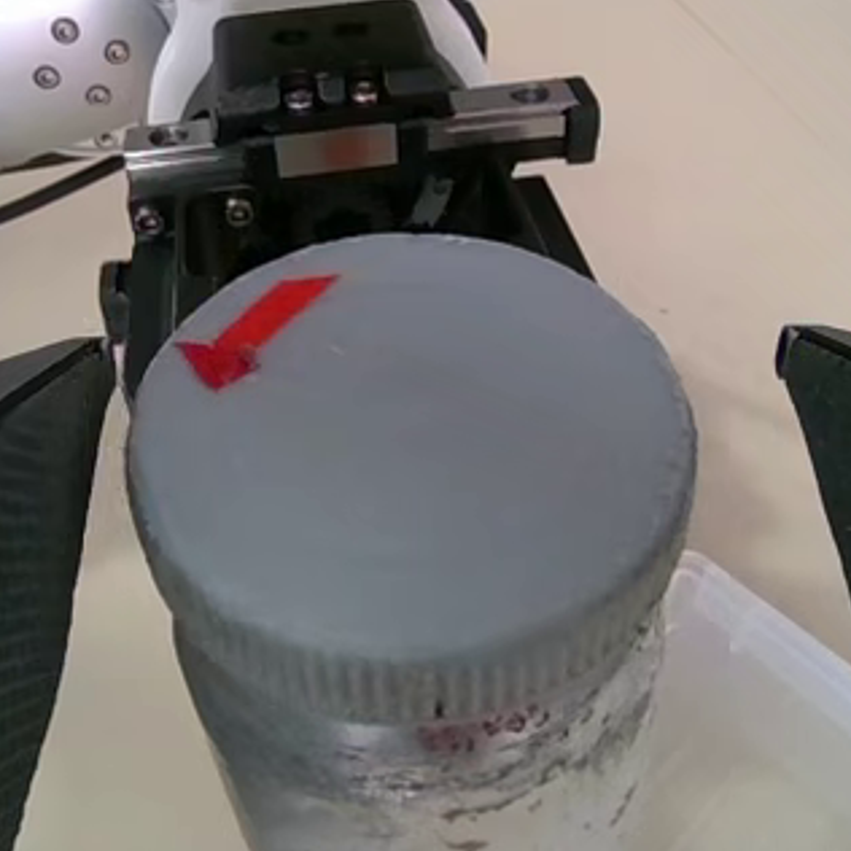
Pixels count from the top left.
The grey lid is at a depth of 3.0 inches.
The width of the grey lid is 1.7 inches.
